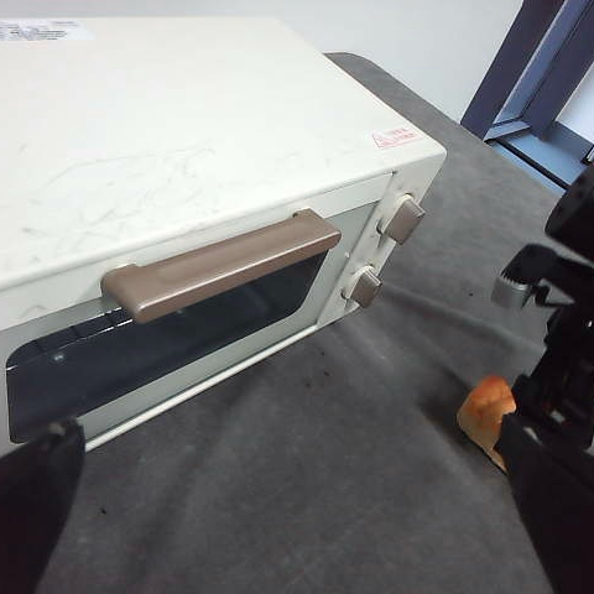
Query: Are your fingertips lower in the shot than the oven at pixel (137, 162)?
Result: yes
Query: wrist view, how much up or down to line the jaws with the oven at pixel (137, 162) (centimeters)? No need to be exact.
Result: up: 4
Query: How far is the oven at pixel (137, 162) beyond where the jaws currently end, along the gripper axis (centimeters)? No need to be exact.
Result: 19
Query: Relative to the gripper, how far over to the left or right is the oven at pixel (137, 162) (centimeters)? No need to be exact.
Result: left: 8
